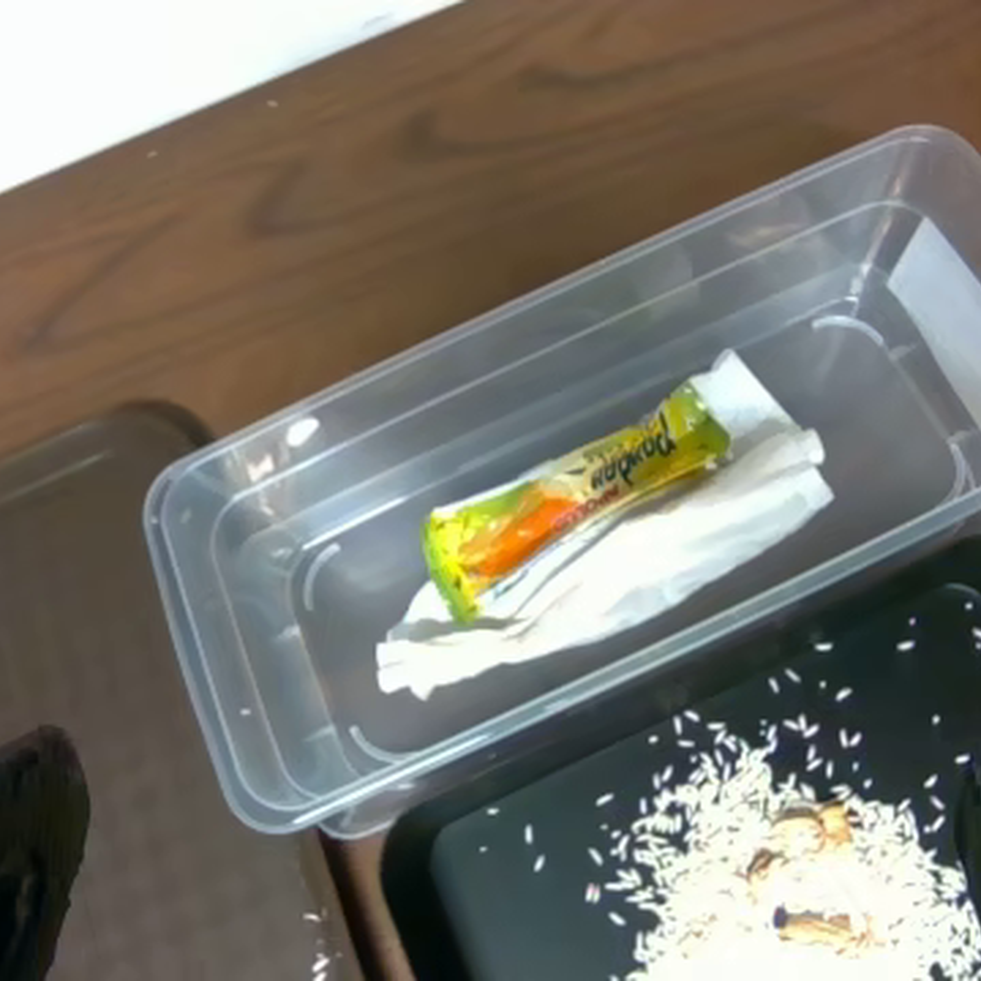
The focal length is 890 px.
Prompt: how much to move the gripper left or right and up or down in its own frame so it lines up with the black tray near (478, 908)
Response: Go 0.5 in left and 8.7 in down.

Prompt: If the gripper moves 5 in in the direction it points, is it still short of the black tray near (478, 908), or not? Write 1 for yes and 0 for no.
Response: 1

